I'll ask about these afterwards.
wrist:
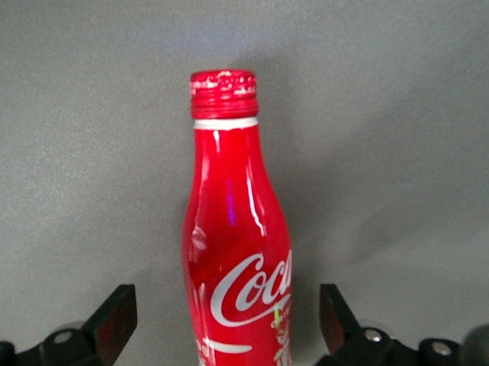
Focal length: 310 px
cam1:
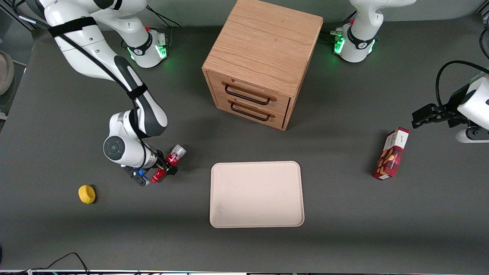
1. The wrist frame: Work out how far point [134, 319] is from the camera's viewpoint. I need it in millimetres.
Approximately 138 millimetres.
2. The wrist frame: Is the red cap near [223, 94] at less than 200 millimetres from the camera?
yes
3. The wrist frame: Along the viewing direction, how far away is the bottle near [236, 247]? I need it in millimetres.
It's about 119 millimetres away.
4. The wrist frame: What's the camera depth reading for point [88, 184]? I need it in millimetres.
Point [88, 184] sits about 164 millimetres away.
